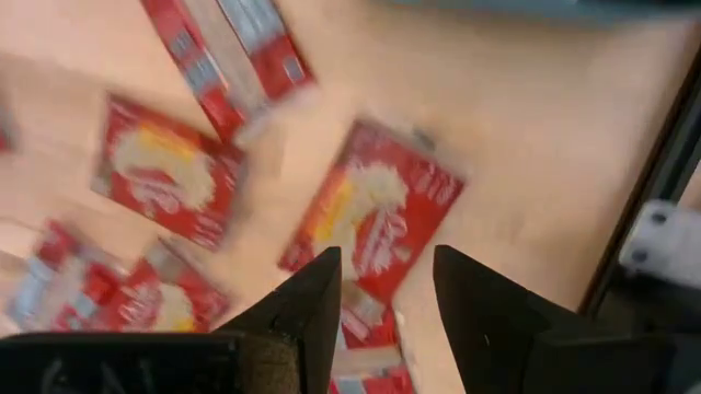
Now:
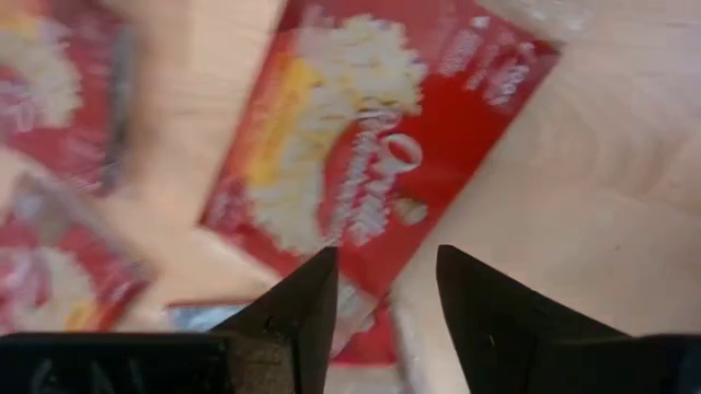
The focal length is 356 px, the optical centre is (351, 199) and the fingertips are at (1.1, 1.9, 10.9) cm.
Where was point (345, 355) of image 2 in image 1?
[368, 340]
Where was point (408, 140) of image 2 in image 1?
[401, 219]
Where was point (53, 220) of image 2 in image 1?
[171, 266]
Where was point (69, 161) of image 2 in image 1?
[198, 230]
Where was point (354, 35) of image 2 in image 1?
[373, 171]
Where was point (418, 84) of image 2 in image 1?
[405, 194]
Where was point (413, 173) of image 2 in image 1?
[403, 235]
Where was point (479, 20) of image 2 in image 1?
[430, 168]
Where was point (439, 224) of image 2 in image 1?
[417, 261]
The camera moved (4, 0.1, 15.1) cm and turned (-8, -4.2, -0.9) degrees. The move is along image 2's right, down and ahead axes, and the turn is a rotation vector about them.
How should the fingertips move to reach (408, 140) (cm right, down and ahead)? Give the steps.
Same point in image 1: (401, 219)
Lens distortion: small, but the parallax is too slight for a reliable depth
Depth by eye ≈ 14.5 cm
Right of the camera = (x − centre x) × depth ÷ focal length = (408 − 351) × 14.5 ÷ 356 = 2.3 cm
Down from the camera = (y − centre y) × depth ÷ focal length = (140 − 199) × 14.5 ÷ 356 = -2.4 cm
From the fingertips = (right, down, depth) − fingertips = (2.3, -2.4, 14.5) − (1.1, 1.9, 10.9) = (1.2, -4.3, 3.6) cm
Would the fingertips close on that exact spot? no
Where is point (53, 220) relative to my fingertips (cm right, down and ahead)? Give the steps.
Same point in image 1: (171, 266)
Lens distortion: small
Without the rotation = (171, 266) rotated by (8, 4.2, 0.9) degrees = (205, 212)
Shift in x = 205 − 53 = 152 px
Pixels from centre = 205 − 351 = -146 px
Depth = (focal length × move right − pixels from centre × move ahead) ÷ shift = (356 × 4 − (-146) × 15.1) ÷ 152 = (1424 − (-2204.6)) ÷ 152 = 3628.6 ÷ 152 = 23.9 cm
Right of the camera ≈ -20.3 cm
Down from the camera ≈ 1.5 cm
From the fingertips = (right, down, depth) − fingertips = (-20.3, 1.5, 23.9) − (1.1, 1.9, 10.9) = (-21.4, -0.4, 13.0) cm
Would the fingertips close on that exact spot? no
